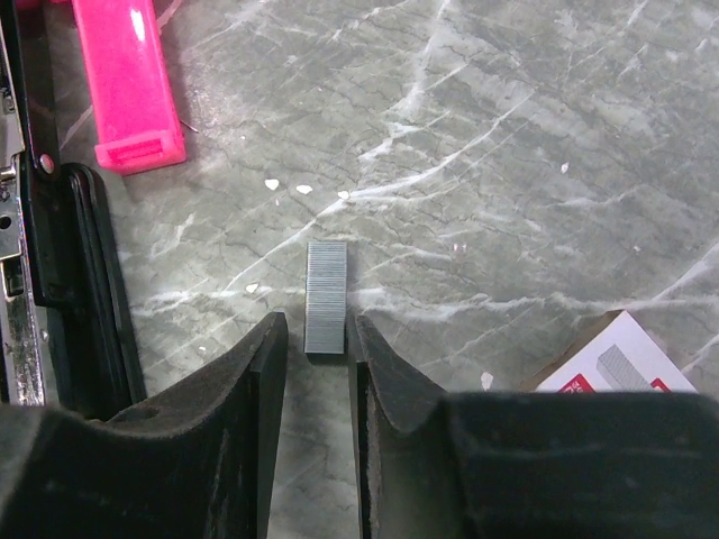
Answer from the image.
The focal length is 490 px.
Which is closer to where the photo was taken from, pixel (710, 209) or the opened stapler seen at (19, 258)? The closer one is the opened stapler seen at (19, 258).
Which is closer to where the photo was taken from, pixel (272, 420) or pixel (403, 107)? The closer one is pixel (272, 420).
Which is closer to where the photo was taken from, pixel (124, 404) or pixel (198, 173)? The closer one is pixel (124, 404).
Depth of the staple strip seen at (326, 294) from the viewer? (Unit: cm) It's 15.2 cm away.
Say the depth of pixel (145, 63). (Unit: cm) Roughly 15.1 cm.
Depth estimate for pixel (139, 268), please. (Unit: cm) 15.5 cm from the camera.
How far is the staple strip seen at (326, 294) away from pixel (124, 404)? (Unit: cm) Somewhere around 6.8 cm.
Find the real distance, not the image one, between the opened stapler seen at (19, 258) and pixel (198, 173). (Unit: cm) Around 5.9 cm, point to point.
